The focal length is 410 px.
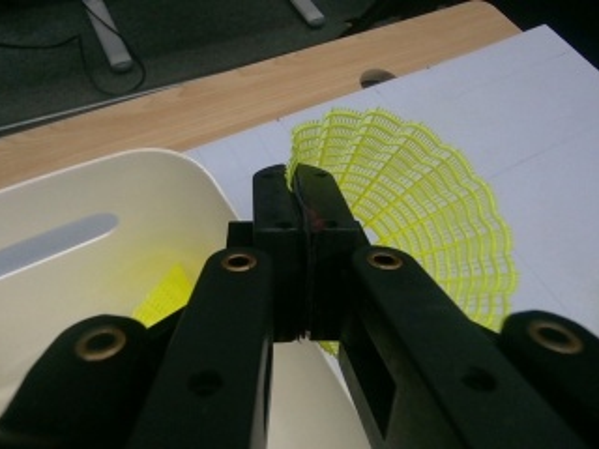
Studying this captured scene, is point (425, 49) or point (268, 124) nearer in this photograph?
point (268, 124)

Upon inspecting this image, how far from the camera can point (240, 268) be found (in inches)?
3.01

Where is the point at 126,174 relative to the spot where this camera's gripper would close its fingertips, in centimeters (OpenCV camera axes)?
(-8.3, -2.0, 8.8)

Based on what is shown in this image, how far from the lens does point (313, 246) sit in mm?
87

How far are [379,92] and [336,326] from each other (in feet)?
1.318

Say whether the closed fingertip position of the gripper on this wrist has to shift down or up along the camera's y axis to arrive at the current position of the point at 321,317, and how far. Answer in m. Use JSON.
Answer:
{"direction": "down", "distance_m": 0.025}

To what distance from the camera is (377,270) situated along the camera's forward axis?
77mm

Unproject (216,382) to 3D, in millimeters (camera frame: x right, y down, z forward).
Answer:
(-11, 21, 53)

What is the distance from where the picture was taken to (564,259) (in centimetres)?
38.4

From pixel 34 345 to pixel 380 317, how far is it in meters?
0.283

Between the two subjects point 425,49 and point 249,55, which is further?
point 249,55

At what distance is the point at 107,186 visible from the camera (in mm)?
197

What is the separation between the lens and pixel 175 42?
1369 millimetres

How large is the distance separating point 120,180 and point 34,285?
8.9 centimetres

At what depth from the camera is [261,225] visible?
0.295 feet

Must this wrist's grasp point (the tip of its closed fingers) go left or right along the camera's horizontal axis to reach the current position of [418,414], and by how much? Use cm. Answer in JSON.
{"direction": "right", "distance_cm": 2.0}

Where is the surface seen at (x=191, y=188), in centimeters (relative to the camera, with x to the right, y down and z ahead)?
(-5.5, -1.9, 20.4)

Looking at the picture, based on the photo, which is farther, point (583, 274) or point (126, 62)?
point (126, 62)

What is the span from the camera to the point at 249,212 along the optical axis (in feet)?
1.157

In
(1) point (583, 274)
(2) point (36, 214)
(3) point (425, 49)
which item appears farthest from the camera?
(3) point (425, 49)

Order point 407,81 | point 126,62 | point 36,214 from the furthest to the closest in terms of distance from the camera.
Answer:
point 126,62
point 407,81
point 36,214

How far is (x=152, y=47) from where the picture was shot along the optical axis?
4.390ft

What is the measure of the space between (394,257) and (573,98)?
1.749 feet

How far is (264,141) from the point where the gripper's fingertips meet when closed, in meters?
0.296

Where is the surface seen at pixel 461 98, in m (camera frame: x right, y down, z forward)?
(0.179, -0.141, 0.466)

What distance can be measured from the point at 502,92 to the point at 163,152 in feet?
1.415
